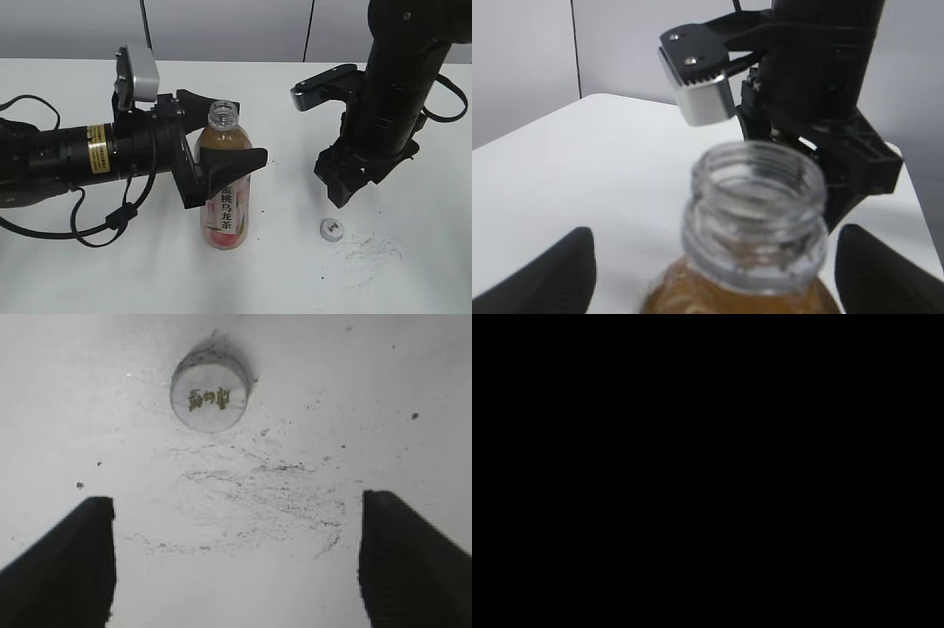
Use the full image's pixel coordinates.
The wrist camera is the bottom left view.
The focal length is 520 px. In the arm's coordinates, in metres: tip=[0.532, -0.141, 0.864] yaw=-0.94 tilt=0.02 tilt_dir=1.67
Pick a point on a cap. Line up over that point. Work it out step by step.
Cap: at (210, 396)
Going straight down, the gripper lands at: (241, 406)
Offset right in the picture: about -0.012 m
Offset up in the picture: about 0.004 m
Picture right, in the arm's axes = (cos(yaw), sin(yaw)) = (cos(-0.94), sin(-0.94)) = (0.590, -0.808)
Picture up, in the arm's axes = (-sin(yaw), cos(yaw)) = (0.808, 0.590)
Move = offset right * picture right + offset up * picture up = -0.012 * (0.590, -0.808) + 0.004 * (0.808, 0.590) = (-0.004, 0.012) m
Target = tip + move = (0.532, -0.141) + (-0.004, 0.012) = (0.528, -0.129) m
Length of the move = sqrt((-0.004)^2 + 0.012^2) = 0.013 m
Lined up before moving (within 0.02 m)? 0.013 < 0.02, so yes
